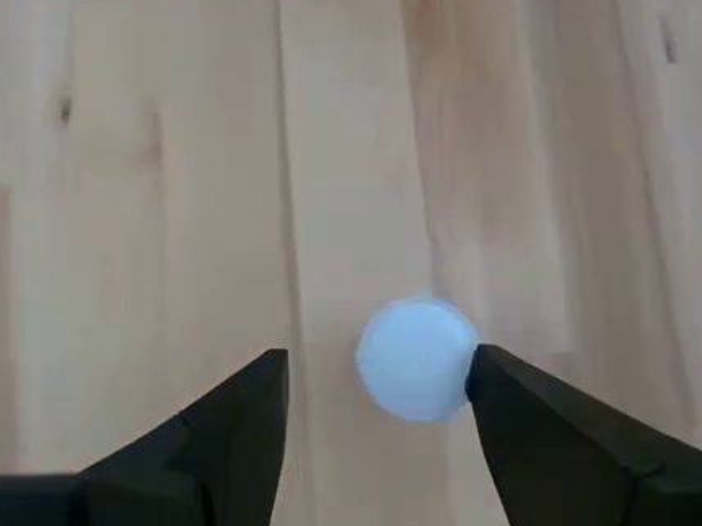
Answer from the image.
the depth at the white cap located at (419, 341) (cm)? Reply in plain English.
=> Somewhere near 10.7 centimeters.
How far up or down in the gripper frame must the TCP shift to be aligned with the white cap located at (419, 341) (cm)? Reply in plain English.
=> Roughly 0.7 centimeters up.
